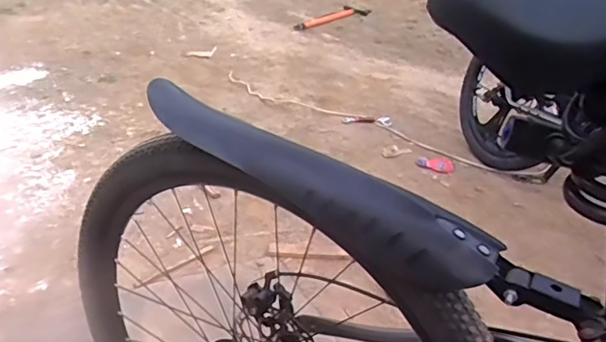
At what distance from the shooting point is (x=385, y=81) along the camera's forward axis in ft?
7.879

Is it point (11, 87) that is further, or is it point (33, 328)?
point (11, 87)

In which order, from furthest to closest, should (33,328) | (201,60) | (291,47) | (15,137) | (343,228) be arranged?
(291,47)
(201,60)
(15,137)
(33,328)
(343,228)

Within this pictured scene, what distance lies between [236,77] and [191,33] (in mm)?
676

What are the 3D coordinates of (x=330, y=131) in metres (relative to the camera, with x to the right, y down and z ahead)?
(0.100, -0.144, 1.873)

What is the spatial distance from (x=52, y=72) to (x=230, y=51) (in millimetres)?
820

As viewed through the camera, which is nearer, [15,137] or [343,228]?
[343,228]

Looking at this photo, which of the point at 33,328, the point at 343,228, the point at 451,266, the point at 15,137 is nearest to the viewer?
the point at 451,266

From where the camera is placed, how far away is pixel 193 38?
8.868 ft

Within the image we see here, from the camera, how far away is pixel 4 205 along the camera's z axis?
1418 mm

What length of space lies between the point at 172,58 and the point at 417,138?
1.247 metres

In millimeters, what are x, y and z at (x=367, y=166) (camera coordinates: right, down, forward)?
(216, -15, 1735)

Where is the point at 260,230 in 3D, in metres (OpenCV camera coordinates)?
(-0.112, 0.154, 1.339)

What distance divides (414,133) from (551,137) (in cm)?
153.4

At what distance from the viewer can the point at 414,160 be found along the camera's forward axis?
1715 mm

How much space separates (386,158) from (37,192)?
109.1 centimetres

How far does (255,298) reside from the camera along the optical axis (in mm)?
678

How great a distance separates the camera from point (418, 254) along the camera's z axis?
0.426 metres

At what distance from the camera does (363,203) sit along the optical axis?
44.1cm

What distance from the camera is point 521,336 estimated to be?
0.482 metres

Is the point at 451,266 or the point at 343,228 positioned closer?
the point at 451,266

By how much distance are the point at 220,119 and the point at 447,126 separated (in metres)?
1.566

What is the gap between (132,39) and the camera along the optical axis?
2.649 metres
